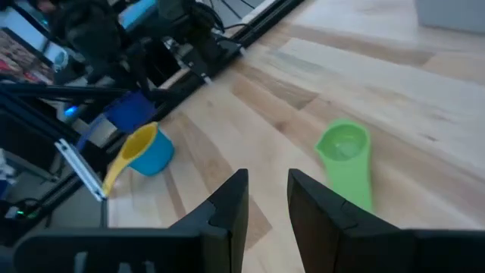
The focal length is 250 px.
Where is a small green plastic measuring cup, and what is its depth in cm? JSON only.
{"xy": [342, 147], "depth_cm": 27.4}
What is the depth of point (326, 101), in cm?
35.1
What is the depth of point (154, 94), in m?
0.546
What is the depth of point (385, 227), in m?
0.060
